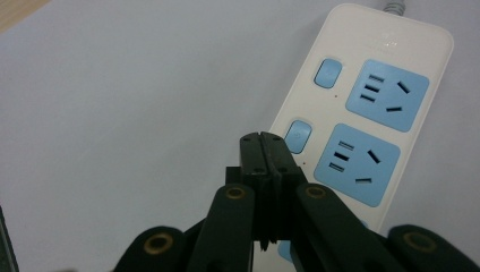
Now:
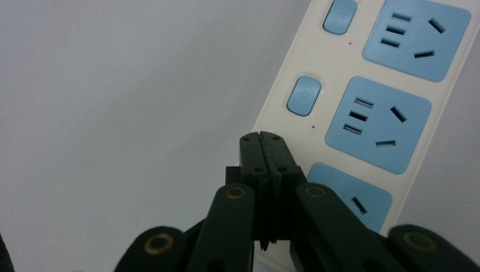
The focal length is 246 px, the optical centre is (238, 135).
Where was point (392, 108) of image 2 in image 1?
[369, 151]
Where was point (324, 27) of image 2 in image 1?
[315, 81]
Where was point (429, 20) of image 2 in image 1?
[398, 83]
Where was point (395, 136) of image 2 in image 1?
[371, 175]
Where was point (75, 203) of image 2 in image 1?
[85, 220]
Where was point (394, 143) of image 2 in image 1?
[370, 180]
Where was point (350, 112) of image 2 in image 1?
[335, 153]
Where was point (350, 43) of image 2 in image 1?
[336, 96]
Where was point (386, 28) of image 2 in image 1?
[365, 86]
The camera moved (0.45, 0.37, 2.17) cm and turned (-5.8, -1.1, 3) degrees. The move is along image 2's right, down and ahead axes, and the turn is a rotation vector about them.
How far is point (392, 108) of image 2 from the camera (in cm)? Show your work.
Match in image 1: (369, 151)
Lens distortion: small
With the camera's turn undone = (369, 151) rotated by (5.8, 1.1, -3) degrees = (375, 119)
Shift in x = 375 - 392 = -17 px
Pixels from centre = 375 - 238 = 137 px
Depth = (focal length × move right - pixels from centre × move ahead) / shift = (246 × 0.45 - 137 × 2.17) / (-17) = (110.7 - 297.29) / (-17) = -186.59 / (-17) = 11.0 cm
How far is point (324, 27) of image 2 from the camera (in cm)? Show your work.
Match in image 1: (315, 81)
Lens distortion: small
With the camera's turn undone = (315, 81) rotated by (5.8, 1.1, -3) degrees = (319, 50)
Shift in y = 50 - 27 = 23 px
Pixels from centre = 50 - 135 = -85 px
Depth = (focal length × move down - pixels from centre × move ahead) / shift = (246 × 0.37 - (-85) × 2.17) / 23 = (91.02 - (-184.45)) / 23 = 275.47 / 23 = 12.0 cm
